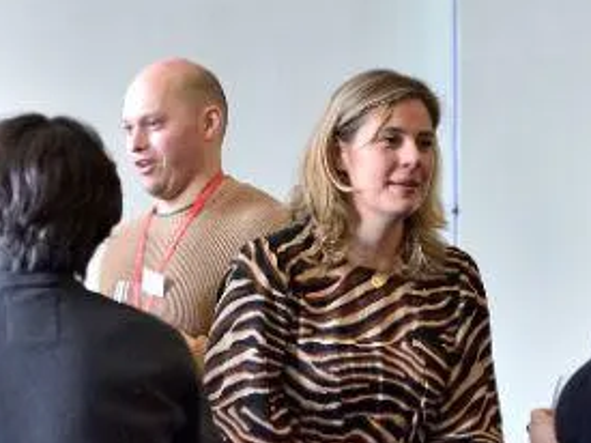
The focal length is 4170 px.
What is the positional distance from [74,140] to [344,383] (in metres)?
1.62

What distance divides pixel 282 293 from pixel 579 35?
4.58 m

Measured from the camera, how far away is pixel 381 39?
38.0ft

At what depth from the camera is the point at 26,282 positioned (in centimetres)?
524

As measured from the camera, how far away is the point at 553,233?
11401mm

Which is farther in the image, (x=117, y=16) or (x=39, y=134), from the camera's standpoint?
(x=117, y=16)

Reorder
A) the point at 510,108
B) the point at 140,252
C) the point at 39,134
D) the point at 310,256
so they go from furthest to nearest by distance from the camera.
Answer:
the point at 510,108 → the point at 140,252 → the point at 310,256 → the point at 39,134

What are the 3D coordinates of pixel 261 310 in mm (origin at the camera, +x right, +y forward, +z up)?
(-57, 6873, -147)

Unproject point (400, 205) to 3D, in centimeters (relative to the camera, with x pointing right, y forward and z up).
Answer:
(18, 702, 3)

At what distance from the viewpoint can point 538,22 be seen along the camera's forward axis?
1136 centimetres

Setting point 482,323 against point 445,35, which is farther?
point 445,35

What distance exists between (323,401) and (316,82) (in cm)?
477

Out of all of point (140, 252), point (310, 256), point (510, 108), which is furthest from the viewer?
point (510, 108)

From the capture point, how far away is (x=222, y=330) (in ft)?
22.8

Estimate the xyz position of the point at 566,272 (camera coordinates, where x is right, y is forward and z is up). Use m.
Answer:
(0.74, 11.43, -0.14)

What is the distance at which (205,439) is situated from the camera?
5461mm

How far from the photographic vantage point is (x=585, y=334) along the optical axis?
37.6 feet

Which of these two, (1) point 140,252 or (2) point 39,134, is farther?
(1) point 140,252

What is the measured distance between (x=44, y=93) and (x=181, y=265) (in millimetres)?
3569

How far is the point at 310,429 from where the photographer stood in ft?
22.6

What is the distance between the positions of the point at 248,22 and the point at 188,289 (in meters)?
3.59

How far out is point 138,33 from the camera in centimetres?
1163

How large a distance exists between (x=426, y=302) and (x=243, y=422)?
0.46 m
